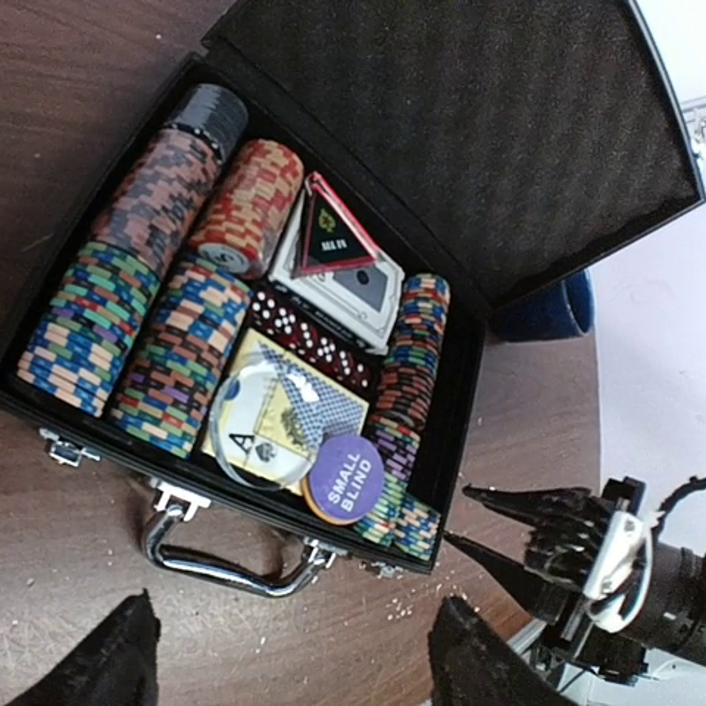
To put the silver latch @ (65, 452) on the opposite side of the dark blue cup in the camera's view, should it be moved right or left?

Right

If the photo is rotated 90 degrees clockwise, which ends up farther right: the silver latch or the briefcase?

The briefcase

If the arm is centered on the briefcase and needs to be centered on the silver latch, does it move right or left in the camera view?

Left

